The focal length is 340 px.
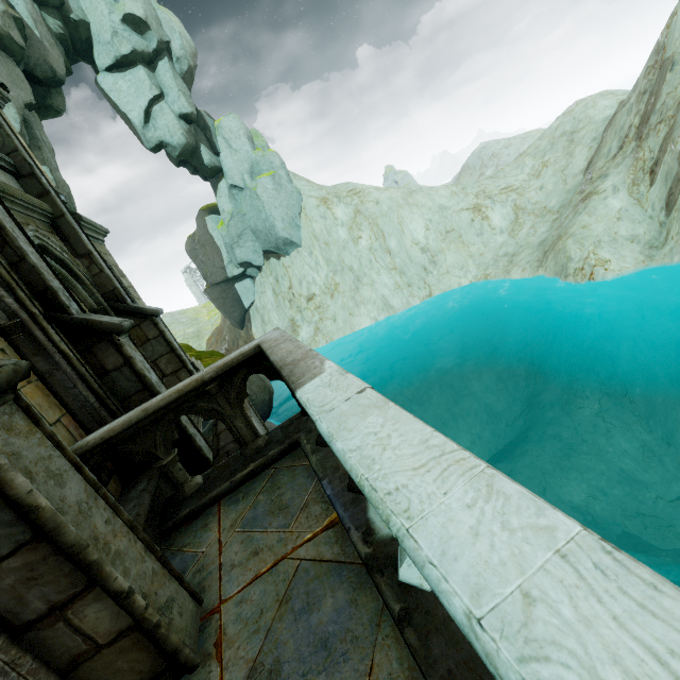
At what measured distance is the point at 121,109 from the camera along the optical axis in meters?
22.6

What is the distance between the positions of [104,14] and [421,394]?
102 feet

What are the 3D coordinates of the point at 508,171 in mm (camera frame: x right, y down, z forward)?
(13017, -13017, 26281)

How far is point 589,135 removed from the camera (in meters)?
21.7

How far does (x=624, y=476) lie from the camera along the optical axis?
14.4m

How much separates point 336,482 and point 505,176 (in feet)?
97.3

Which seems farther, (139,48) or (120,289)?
(139,48)

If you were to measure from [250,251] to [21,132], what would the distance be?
56.5ft

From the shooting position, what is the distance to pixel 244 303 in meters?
33.4

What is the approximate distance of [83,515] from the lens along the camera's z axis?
7.48ft

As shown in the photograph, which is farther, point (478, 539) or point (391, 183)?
point (391, 183)

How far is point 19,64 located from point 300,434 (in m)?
22.6

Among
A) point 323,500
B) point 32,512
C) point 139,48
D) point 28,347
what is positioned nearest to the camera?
point 32,512

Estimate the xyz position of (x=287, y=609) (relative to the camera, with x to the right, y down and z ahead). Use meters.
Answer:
(-0.39, 2.01, 2.54)

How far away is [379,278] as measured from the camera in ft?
88.5

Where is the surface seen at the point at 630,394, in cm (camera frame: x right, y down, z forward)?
(1295, 244, 1515)

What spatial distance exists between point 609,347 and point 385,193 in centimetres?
1941

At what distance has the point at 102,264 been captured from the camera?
7.33 metres

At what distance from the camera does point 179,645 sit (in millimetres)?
2389

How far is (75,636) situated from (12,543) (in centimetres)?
76

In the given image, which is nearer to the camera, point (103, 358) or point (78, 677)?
point (78, 677)

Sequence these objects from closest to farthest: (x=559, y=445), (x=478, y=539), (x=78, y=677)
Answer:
(x=478, y=539) → (x=78, y=677) → (x=559, y=445)

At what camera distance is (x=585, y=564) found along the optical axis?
0.73 m
